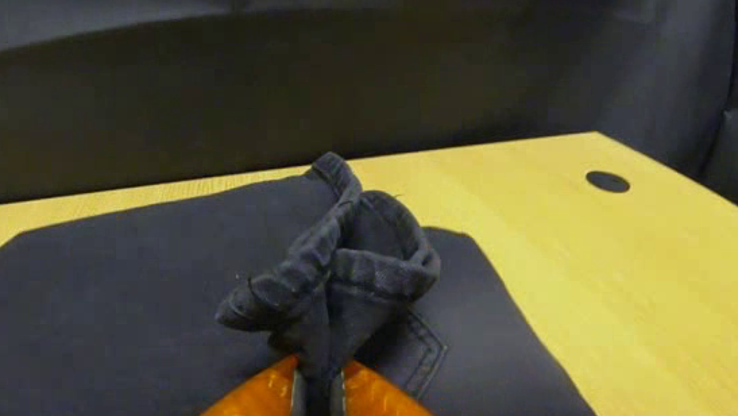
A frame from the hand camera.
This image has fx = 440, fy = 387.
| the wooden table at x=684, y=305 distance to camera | 27 cm. |
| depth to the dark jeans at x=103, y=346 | 17 cm. |
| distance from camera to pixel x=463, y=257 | 24 cm. |
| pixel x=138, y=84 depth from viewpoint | 36 cm. |
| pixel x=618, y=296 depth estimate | 28 cm. |
